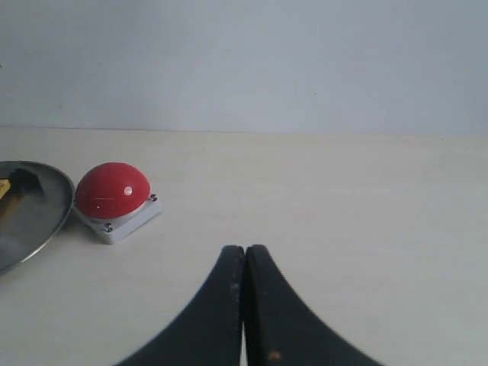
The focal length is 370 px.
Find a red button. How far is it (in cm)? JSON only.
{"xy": [112, 190], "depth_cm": 46.0}
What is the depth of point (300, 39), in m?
0.592
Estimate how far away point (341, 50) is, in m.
0.601
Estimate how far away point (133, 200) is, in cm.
46.8
